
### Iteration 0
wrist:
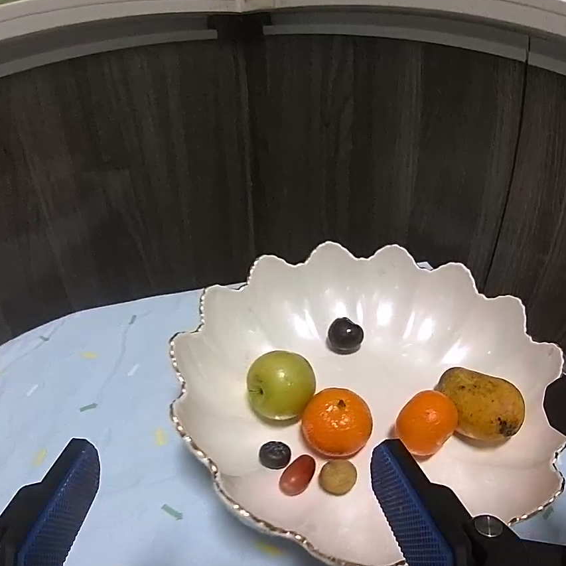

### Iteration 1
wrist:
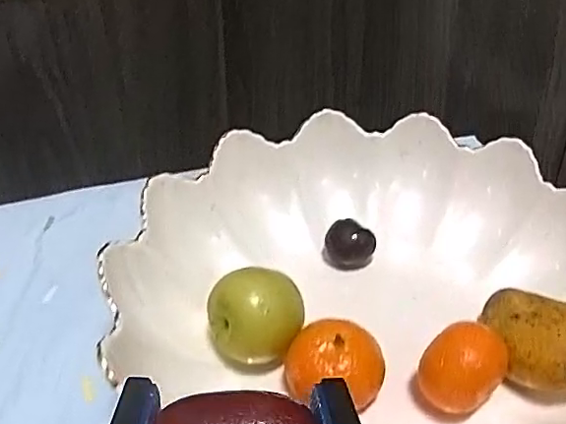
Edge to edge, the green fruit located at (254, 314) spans 1.9 inches.
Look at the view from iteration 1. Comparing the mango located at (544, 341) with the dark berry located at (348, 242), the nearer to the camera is the mango.
